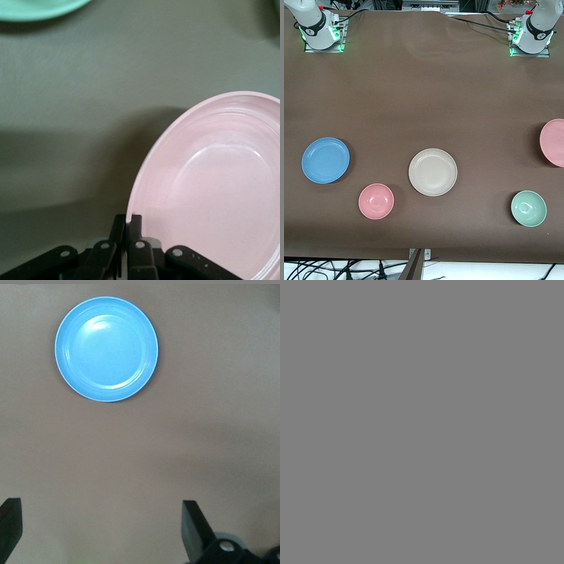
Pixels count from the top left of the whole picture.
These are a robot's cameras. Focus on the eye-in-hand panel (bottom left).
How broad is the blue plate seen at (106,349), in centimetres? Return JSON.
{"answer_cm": 20.3}
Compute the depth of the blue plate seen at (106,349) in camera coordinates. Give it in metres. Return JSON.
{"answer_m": 0.539}
